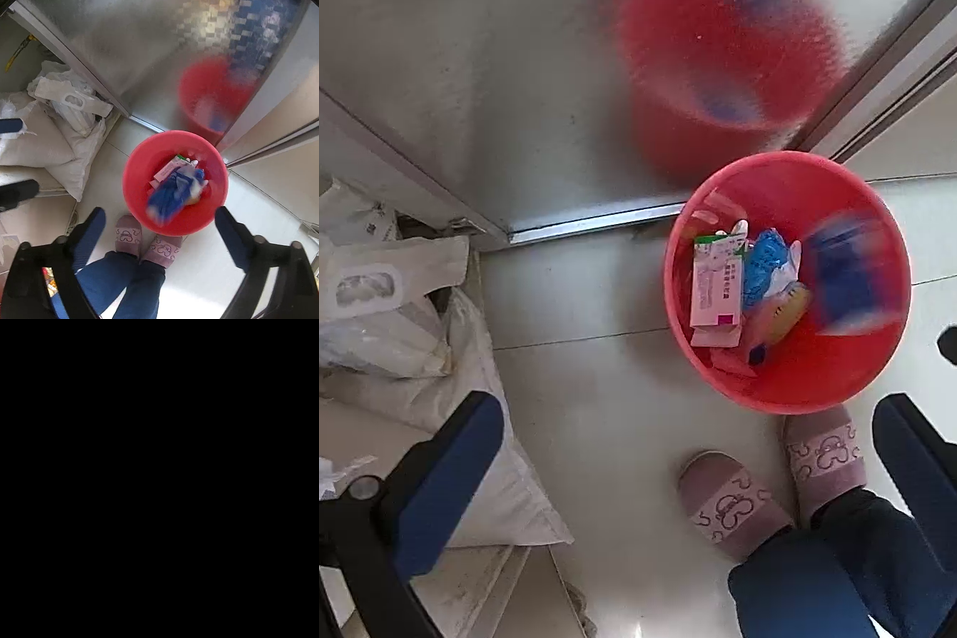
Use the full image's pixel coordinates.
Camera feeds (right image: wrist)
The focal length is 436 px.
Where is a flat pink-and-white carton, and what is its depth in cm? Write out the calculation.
Location: (717, 287)
Edges: (713, 347), (721, 230)
Apparent size = √((721 − 713)² + (347 − 230)²) = 117 px
Real size ≈ 13.0 cm
Distance = focal length × real size / apparent size = 436 × 13.0 / 117 = 48.4 cm
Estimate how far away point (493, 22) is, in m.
0.16
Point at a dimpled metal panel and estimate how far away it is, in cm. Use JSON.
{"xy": [463, 0], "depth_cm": 13.8}
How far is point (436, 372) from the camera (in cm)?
37.3
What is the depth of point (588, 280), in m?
0.56
